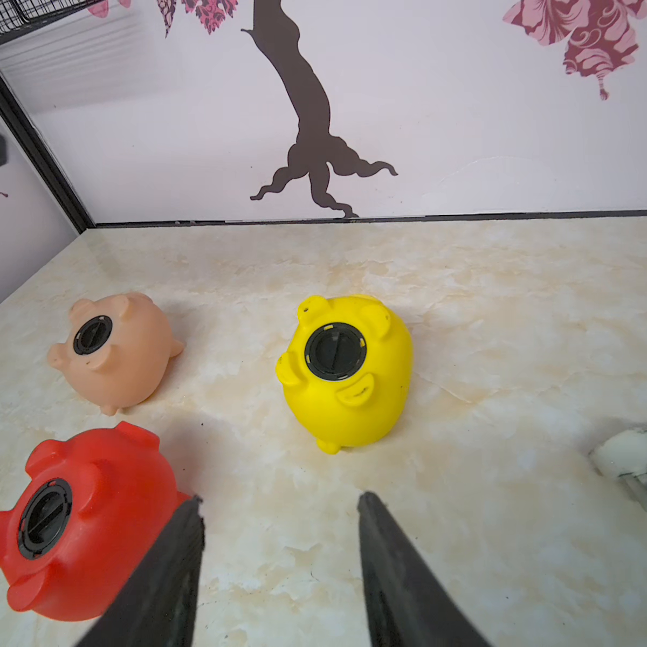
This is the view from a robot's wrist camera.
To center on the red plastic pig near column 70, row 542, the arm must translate left.
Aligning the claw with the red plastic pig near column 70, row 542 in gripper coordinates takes 0.129 m left and 0.131 m down.
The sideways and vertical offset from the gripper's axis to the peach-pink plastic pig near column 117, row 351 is 0.157 m left and 0.100 m down.
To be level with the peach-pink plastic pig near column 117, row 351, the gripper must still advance 0.232 m.
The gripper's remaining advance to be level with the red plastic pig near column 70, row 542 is 0.077 m.
